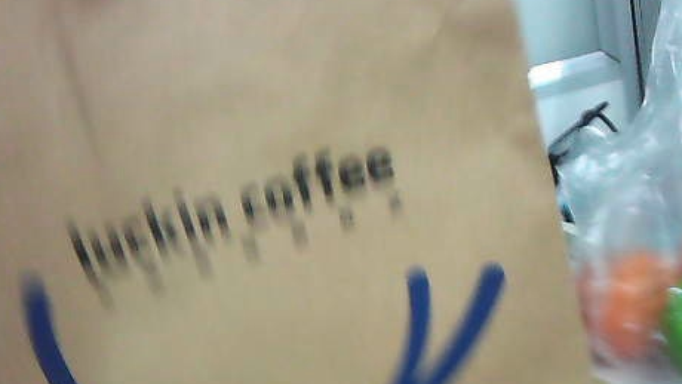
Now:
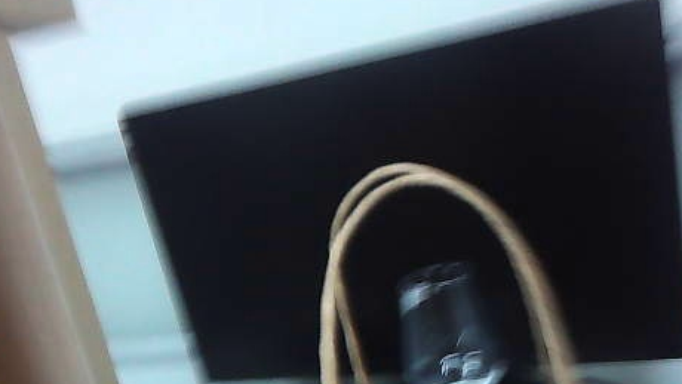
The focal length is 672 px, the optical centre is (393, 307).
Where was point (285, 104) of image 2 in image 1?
out of view
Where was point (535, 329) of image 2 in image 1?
hidden
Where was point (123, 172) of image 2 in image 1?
out of view
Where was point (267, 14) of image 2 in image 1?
out of view
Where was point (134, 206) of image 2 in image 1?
out of view
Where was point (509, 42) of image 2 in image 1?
out of view
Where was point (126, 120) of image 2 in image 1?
out of view
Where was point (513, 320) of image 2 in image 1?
hidden
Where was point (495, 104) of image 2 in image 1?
out of view
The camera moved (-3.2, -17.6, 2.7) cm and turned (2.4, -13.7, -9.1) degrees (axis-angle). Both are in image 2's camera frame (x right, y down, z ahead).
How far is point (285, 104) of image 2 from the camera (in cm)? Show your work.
In image 1: out of view, so can't triangulate
Depth by eye ~ 63.7 cm
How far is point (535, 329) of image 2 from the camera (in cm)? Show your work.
In image 1: hidden, so can't triangulate
Depth by eye ~ 64.5 cm
